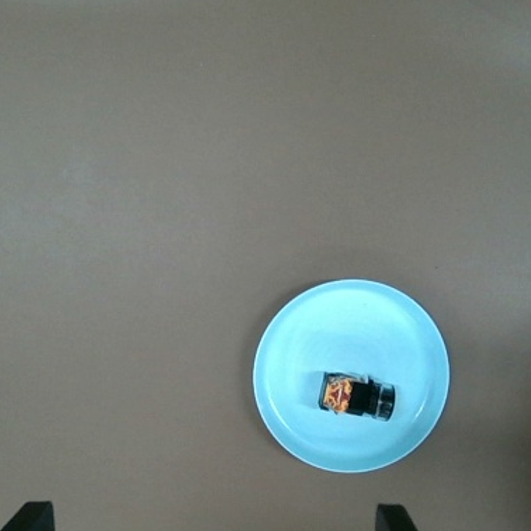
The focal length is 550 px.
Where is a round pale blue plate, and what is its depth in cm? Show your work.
Pixel: (361, 328)
Edges: (253, 375), (448, 375)
Apparent size = 448 - 253 = 195 px
True size ~ 18.6 cm
Depth = focal length * true size / apparent size = 550 * 18.6 / 195 = 52.5 cm
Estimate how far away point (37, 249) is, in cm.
52.6
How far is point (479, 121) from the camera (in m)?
0.511
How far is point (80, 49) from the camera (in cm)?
50.9
